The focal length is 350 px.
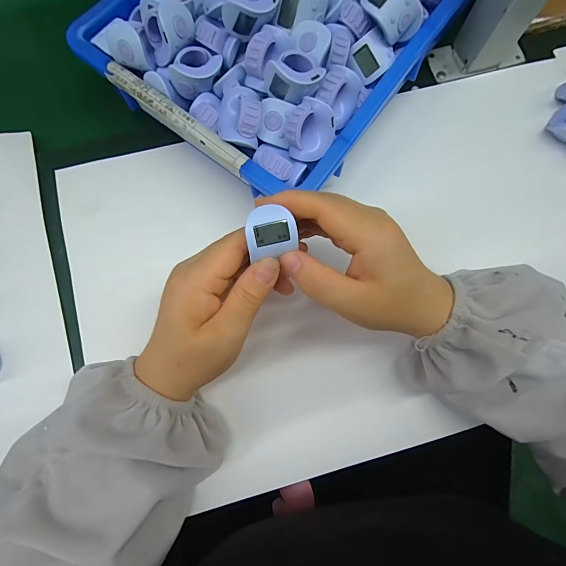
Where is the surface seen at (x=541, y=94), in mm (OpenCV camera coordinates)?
(264, -193, 354)

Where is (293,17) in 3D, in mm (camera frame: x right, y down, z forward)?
(7, -194, 254)

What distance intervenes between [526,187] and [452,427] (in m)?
0.28

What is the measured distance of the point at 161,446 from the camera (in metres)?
0.20

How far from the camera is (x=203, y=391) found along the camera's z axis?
27.8 cm

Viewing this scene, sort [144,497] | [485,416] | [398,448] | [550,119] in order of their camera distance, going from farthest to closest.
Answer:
[550,119]
[398,448]
[485,416]
[144,497]

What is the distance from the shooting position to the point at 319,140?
252 mm

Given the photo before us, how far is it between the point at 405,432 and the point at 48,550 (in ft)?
0.79

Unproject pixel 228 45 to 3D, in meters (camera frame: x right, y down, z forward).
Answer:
(-0.041, -0.181, 0.263)

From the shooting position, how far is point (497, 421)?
0.24 m

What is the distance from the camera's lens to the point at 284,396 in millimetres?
289

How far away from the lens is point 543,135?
34.2 cm

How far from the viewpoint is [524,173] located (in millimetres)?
371

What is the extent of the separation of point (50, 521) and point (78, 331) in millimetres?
136

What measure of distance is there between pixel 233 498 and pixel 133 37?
353 mm

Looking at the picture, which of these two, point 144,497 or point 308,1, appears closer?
point 144,497

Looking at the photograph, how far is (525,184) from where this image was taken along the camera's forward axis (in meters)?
0.38

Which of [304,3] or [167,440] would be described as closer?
[167,440]

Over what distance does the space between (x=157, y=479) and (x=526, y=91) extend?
483 millimetres

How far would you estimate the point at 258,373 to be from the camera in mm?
289

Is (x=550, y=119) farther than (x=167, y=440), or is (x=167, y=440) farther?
(x=550, y=119)

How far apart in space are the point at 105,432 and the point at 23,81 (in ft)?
6.56

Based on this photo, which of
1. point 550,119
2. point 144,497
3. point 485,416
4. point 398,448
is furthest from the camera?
point 550,119
